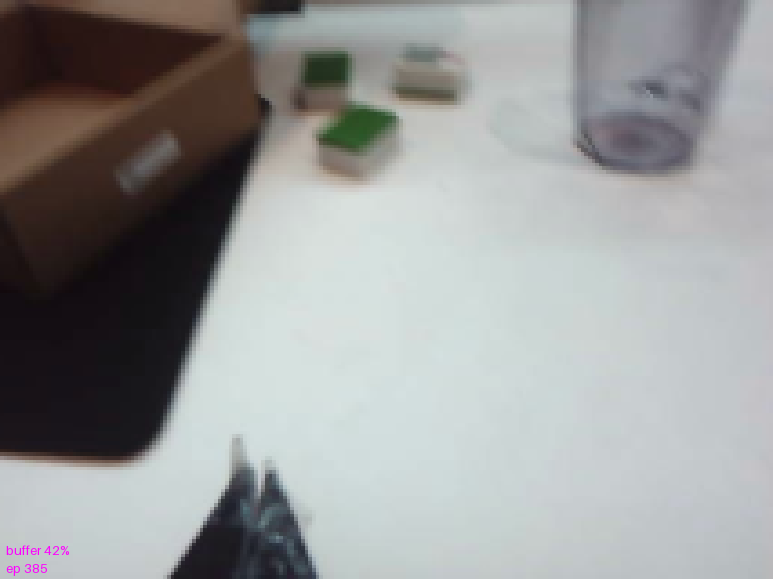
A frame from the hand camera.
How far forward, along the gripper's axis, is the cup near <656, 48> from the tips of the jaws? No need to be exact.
Approx. 256 mm.
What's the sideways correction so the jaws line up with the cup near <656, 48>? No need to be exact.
For the cup near <656, 48>: 162 mm right.
